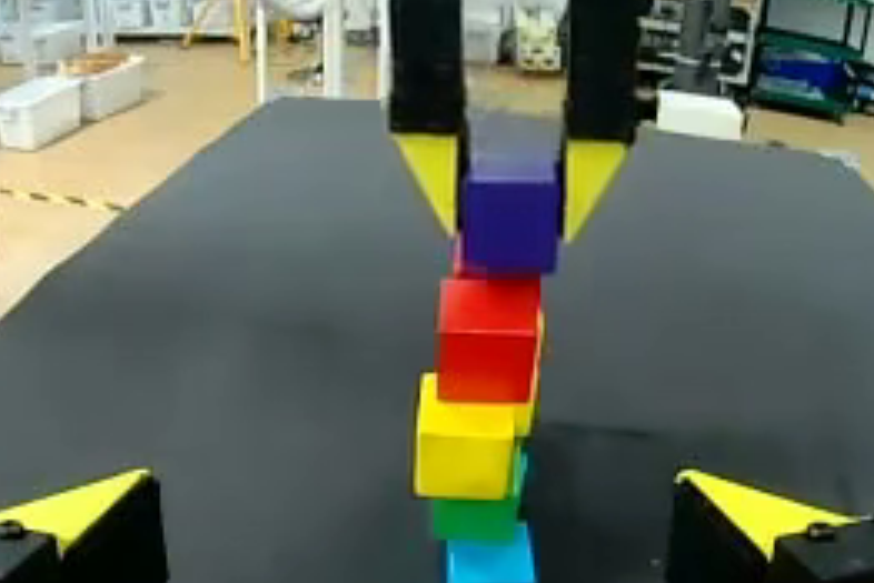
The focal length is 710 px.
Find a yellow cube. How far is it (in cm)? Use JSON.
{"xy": [462, 441], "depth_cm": 21.1}
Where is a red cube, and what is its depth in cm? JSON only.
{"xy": [492, 311], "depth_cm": 21.9}
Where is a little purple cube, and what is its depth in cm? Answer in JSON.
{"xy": [512, 184], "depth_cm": 20.9}
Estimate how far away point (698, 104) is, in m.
2.581
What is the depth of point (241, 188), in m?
0.577
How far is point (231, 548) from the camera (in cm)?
26.2
